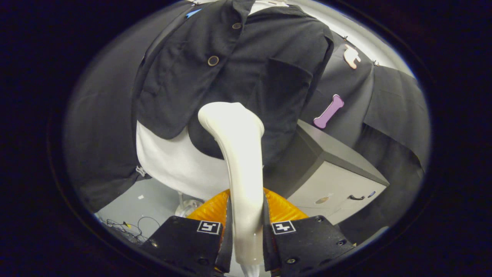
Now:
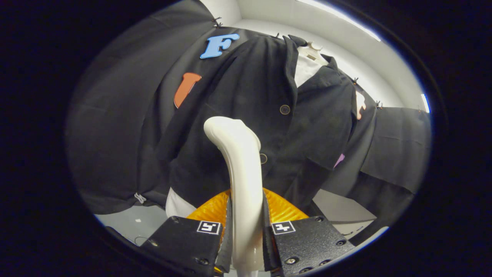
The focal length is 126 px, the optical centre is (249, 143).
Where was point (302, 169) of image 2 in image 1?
[266, 69]
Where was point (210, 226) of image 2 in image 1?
on the gripper
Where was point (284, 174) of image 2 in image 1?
[244, 74]
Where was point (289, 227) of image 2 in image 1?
on the gripper
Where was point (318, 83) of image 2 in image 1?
[272, 10]
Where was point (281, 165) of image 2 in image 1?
[238, 65]
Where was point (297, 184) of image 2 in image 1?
[264, 86]
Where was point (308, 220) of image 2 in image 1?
on the gripper
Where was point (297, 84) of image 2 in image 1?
[251, 13]
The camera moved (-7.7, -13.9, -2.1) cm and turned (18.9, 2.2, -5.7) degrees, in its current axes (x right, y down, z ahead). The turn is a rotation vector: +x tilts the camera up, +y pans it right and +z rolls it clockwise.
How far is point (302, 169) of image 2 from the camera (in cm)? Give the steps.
In image 1: (266, 69)
Lens distortion: too large to triangulate
Depth by eye: about 24.0 cm
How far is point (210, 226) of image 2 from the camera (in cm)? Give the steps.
In image 1: it moves with the camera, so can't triangulate
Depth by eye: about 6.1 cm
